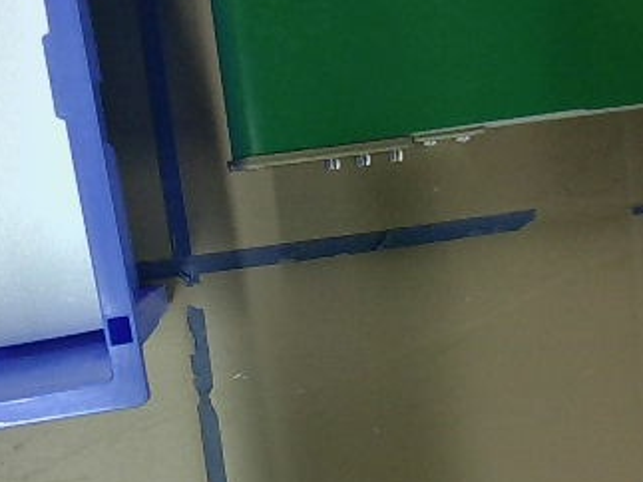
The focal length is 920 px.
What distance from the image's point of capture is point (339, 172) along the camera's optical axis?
0.482 m

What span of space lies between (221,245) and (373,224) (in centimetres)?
8.0

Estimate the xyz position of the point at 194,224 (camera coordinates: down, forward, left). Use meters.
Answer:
(-0.009, 0.478, 0.066)

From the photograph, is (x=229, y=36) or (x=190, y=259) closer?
(x=229, y=36)

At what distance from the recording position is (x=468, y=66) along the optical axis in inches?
16.22

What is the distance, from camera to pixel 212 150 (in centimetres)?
47.7

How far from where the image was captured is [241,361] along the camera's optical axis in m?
0.482

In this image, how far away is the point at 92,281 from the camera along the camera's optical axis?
44.1 centimetres

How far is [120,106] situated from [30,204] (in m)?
0.071

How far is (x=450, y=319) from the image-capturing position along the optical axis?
48.8 centimetres

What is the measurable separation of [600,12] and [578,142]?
8.9 centimetres

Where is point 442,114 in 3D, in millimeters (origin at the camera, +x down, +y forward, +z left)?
(-55, 412, -53)

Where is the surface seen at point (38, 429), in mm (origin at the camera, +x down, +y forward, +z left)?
(99, 476, 150)

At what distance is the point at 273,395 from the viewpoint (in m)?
0.484

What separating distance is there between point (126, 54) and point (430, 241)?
0.600 ft

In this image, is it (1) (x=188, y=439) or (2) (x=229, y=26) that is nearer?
(2) (x=229, y=26)

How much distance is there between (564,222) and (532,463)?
0.427 ft

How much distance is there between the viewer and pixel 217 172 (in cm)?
47.7

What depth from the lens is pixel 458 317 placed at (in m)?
0.489

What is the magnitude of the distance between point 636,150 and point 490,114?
119 mm

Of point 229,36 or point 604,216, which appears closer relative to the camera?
point 229,36
